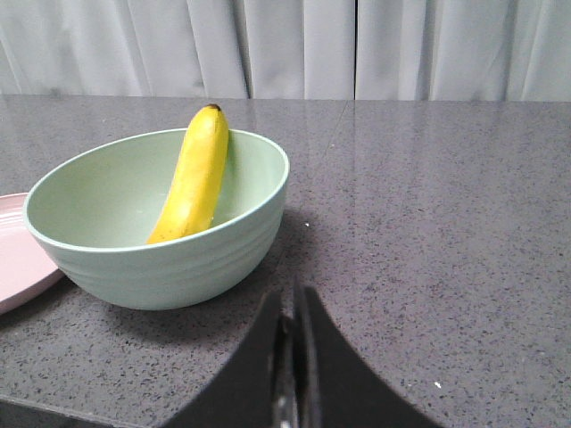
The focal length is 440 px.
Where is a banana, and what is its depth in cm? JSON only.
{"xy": [189, 207], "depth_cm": 37.2}
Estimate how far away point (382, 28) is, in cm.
69.7
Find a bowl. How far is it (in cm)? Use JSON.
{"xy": [92, 213], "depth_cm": 38.8}
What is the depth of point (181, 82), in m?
0.84
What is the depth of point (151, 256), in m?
0.27
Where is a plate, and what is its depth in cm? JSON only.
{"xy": [28, 272], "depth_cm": 40.3}
